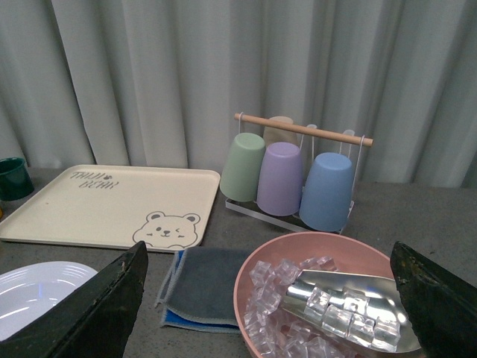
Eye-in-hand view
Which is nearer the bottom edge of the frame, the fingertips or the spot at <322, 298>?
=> The spot at <322, 298>.
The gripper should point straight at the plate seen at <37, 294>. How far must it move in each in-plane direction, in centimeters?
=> Left 28.9 cm / down 26.9 cm.
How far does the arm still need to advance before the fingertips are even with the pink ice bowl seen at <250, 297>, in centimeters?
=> 15.2 cm.
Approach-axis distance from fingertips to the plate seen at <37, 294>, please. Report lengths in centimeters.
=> 19.9 cm.
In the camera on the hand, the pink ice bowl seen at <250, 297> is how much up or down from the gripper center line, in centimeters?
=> Down 21.3 cm.
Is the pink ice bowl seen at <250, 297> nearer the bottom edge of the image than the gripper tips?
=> Yes.
